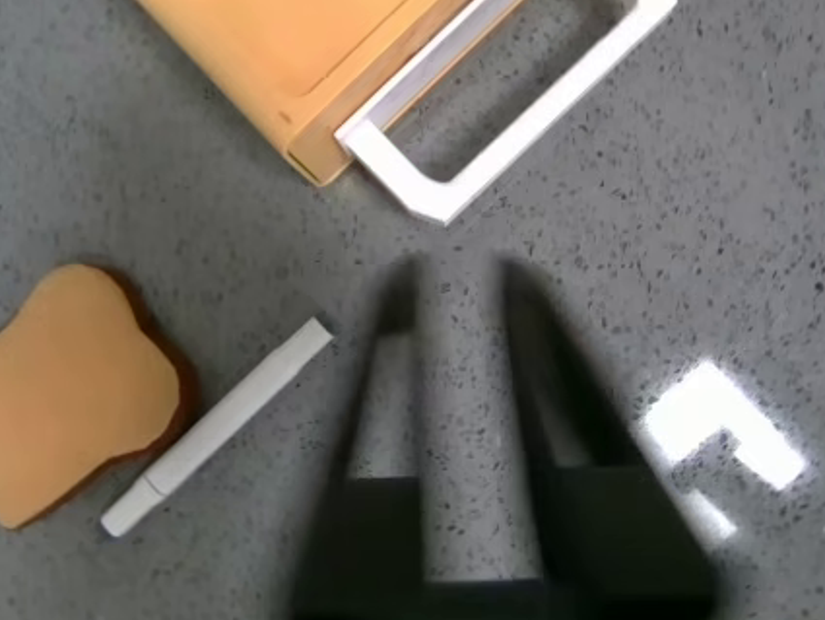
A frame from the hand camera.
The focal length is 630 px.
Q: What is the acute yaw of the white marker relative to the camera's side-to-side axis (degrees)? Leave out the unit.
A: 43
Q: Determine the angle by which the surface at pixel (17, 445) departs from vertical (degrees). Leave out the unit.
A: 89
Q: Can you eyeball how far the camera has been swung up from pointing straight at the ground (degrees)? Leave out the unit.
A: 4
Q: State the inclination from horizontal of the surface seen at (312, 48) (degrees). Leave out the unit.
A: 1
